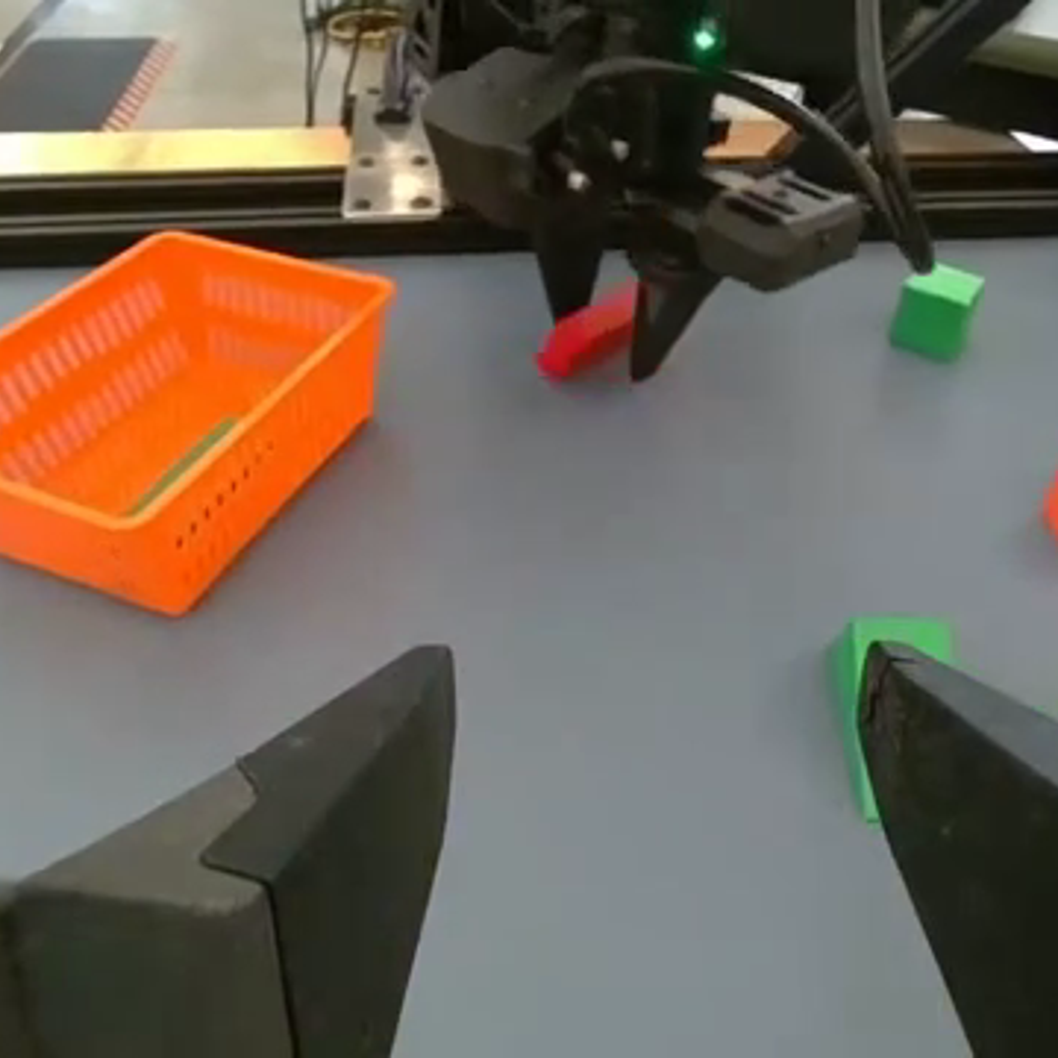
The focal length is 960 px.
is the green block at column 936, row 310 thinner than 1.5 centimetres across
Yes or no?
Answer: No.
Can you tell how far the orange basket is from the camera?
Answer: It's about 38.5 centimetres away.
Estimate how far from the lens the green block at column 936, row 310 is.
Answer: Its depth is about 42.6 centimetres.
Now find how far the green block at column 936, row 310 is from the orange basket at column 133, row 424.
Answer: Somewhere around 34.8 centimetres.
